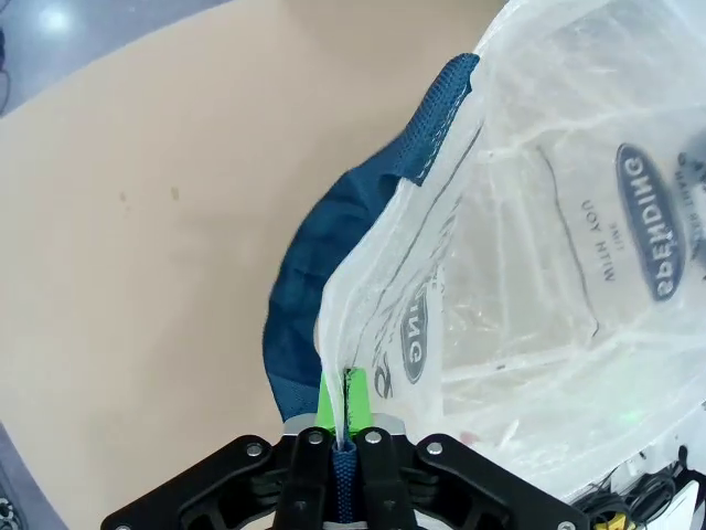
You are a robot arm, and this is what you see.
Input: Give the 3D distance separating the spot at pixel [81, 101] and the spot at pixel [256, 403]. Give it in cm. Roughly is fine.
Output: 37
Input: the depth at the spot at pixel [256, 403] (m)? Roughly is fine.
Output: 0.39
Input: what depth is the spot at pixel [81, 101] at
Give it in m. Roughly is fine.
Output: 0.33
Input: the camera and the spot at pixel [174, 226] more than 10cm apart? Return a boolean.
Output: true
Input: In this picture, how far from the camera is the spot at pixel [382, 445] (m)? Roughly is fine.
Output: 0.09
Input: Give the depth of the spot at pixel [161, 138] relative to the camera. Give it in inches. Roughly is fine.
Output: 14
